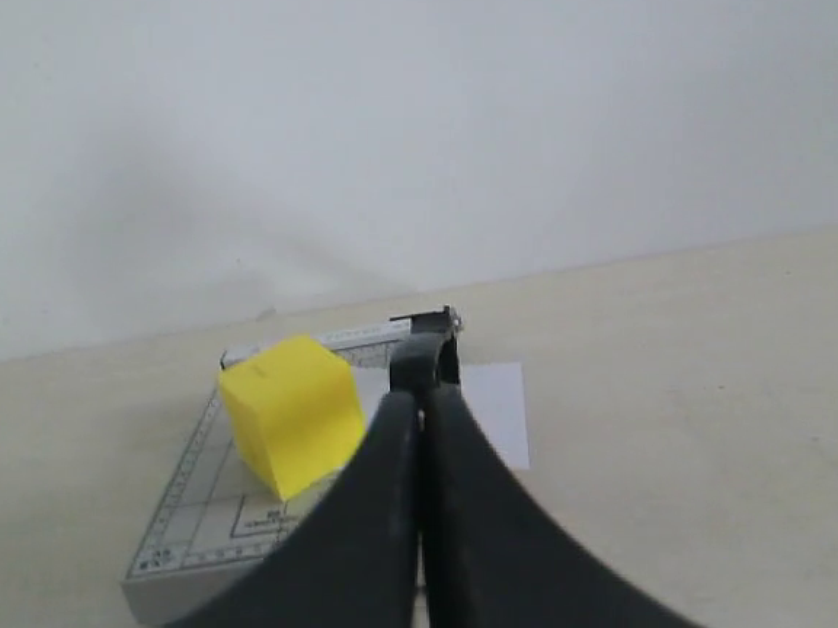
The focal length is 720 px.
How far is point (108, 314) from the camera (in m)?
0.738
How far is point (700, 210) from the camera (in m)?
0.674
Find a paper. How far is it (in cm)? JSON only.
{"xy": [492, 388], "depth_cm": 53.7}
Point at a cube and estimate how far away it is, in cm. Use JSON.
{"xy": [291, 403], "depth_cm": 40.0}
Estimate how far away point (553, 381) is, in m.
0.533
